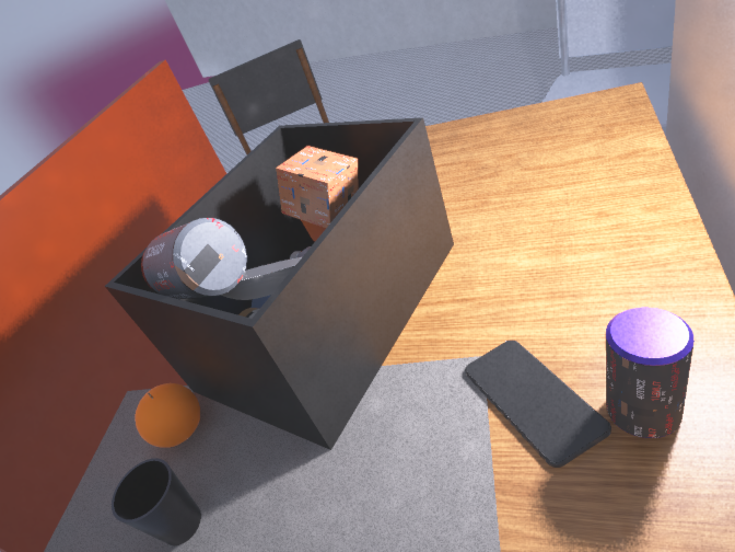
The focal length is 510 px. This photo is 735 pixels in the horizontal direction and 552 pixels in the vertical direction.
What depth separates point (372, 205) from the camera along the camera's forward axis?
609mm

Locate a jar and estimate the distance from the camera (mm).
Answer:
[195, 260], 545 mm

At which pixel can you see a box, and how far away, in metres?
(316, 184), 0.652 metres

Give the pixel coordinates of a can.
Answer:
[648, 370]

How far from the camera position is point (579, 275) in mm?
699

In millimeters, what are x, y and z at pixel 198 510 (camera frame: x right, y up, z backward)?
(-198, -274, -585)

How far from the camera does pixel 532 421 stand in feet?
1.82

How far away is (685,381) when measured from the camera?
0.47 m

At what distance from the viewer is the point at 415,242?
0.71 meters

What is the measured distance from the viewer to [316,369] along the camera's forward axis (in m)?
0.56

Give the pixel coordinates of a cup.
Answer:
[146,492]

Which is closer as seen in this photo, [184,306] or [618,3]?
[184,306]

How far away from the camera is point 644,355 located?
44.7 centimetres

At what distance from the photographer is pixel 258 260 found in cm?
81.1

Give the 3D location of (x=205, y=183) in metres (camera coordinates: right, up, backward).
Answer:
(-0.412, 0.234, -1.267)

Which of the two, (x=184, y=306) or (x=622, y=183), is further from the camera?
(x=622, y=183)

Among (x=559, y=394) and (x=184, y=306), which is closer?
(x=184, y=306)

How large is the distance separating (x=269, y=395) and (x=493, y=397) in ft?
0.84

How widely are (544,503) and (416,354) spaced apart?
236 millimetres

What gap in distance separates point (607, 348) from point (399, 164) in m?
0.32

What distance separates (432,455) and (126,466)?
41.9 cm
